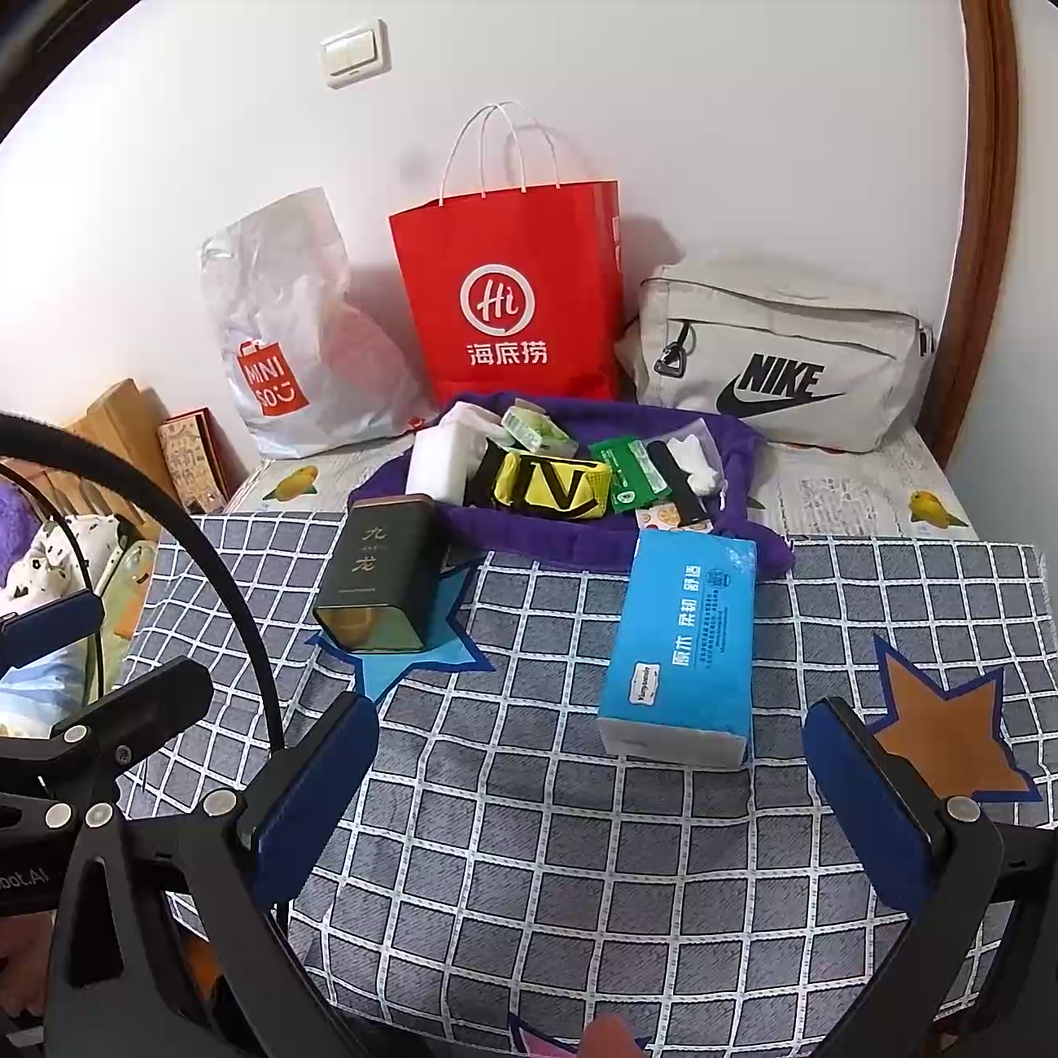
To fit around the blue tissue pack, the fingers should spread 3.4 inches.
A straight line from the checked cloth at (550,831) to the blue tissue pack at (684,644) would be 5.6 inches long.
